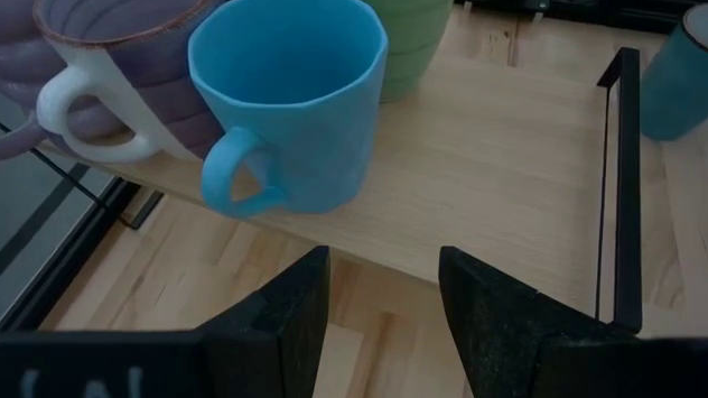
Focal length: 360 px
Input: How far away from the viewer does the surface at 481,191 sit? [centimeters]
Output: 22.7 centimeters
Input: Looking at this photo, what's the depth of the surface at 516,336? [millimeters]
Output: 65 millimeters
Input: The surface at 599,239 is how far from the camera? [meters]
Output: 0.205 meters
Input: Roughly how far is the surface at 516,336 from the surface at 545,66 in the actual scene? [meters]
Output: 0.537 meters
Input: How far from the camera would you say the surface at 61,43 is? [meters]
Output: 0.156 meters
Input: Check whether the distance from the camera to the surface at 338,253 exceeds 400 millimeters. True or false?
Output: false
